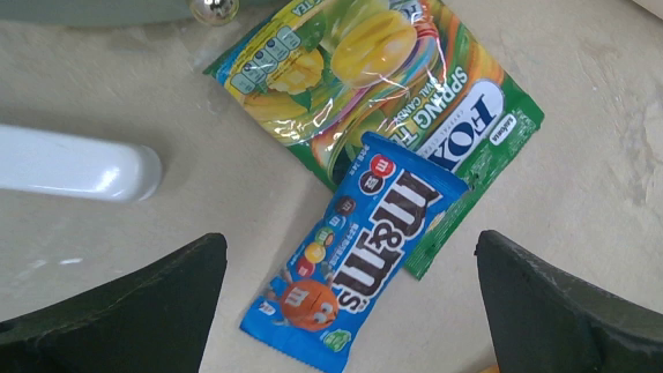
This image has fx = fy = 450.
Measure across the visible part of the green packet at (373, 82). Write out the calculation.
Physical size ≈ 16.2 cm
Opposite edges: (290, 2), (484, 191)
Apparent size = √((484 - 290)² + (191 - 2)²) = 271 px
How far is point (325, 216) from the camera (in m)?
0.24
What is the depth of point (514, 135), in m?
0.29
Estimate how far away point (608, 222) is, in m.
0.32
